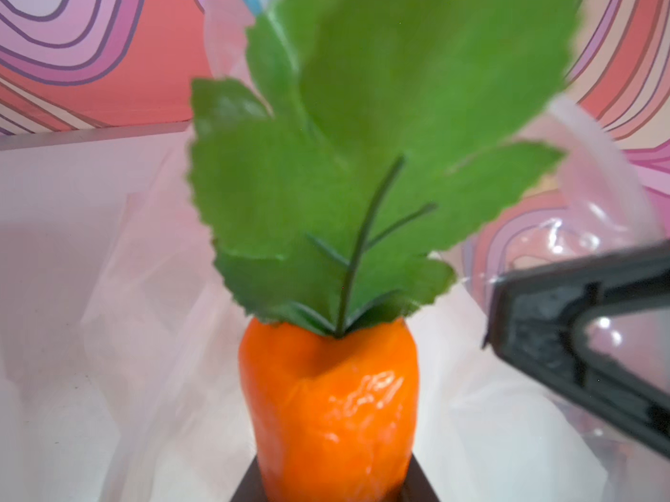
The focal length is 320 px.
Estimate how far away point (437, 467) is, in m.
0.354
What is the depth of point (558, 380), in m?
0.062
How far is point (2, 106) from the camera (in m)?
0.327
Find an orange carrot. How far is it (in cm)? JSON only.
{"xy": [330, 392], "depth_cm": 6.0}
